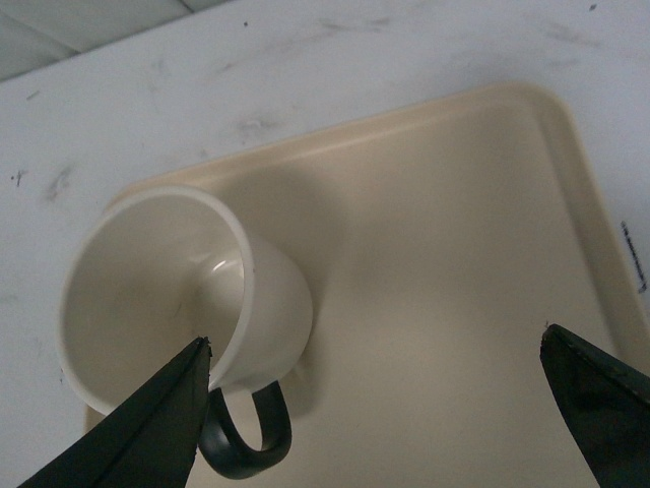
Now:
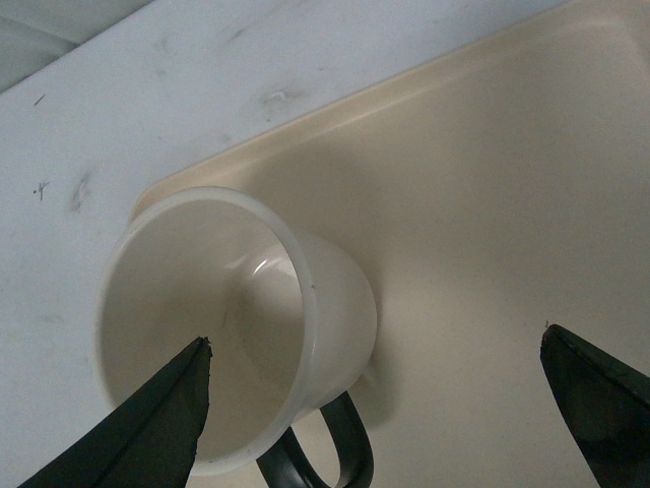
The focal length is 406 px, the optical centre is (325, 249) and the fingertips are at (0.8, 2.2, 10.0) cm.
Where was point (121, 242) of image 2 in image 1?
[95, 225]
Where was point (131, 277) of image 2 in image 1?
[101, 256]
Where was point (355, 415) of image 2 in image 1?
[282, 402]
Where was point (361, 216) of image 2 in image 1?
[311, 232]
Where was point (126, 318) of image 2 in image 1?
[90, 293]
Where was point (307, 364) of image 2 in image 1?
[237, 341]
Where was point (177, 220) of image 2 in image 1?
[148, 210]
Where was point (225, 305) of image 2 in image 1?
[182, 295]
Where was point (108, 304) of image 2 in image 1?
[75, 275]
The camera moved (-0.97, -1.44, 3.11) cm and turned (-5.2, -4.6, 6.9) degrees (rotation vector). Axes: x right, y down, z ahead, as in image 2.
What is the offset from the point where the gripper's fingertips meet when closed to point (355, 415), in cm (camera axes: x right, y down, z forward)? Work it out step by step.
Same point in image 1: (282, 402)
Lens distortion: small
Corrected for the turn = (282, 402) rotated by (5.2, 4.6, -6.9) degrees = (331, 363)
Disparity in y = 363 − 415 = -52 px
Pixels from centre = 363 − 249 = 114 px
Depth = (focal length × move down − pixels from centre × move ahead) ÷ disparity = (406 × (-1.44) − 114 × 3.11) ÷ (-52) = (-584.64 − 354.54) ÷ (-52) = -939.18 ÷ (-52) = 18.1 cm
Right of the camera = (x − centre x) × depth ÷ focal length = (355 − 325) × 18.1 ÷ 406 = 1.3 cm
Down from the camera = (y − centre y) × depth ÷ focal length = (415 − 249) × 18.1 ÷ 406 = 7.4 cm
From the fingertips = (right, down, depth) − fingertips = (1.3, 7.4, 18.1) − (0.8, 2.2, 10.0) = (0.5, 5.2, 8.1) cm
Would closing now pinch that exact spot? no
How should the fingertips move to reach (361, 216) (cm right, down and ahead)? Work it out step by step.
Same point in image 1: (311, 232)
Lens distortion: small
Corrected for the turn = (311, 232) rotated by (5.2, 4.6, -6.9) degrees = (339, 195)
Disparity in x = 339 − 361 = -22 px
Pixels from centre = 339 − 325 = 14 px
Depth = (focal length × move right − pixels from centre × move ahead) ÷ disparity = (406 × (-0.97) − 14 × 3.11) ÷ (-22) = (-393.82 − 43.54) ÷ (-22) = -437.36 ÷ (-22) = 19.9 cm
Right of the camera = (x − centre x) × depth ÷ focal length = (361 − 325) × 19.9 ÷ 406 = 1.8 cm
Down from the camera = (y − centre y) × depth ÷ focal length = (216 − 249) × 19.9 ÷ 406 = -1.6 cm
From the fingertips = (right, down, depth) − fingertips = (1.8, -1.6, 19.9) − (0.8, 2.2, 10.0) = (1.0, -3.8, 9.9) cm
Would closing now pinch that exact spot? no
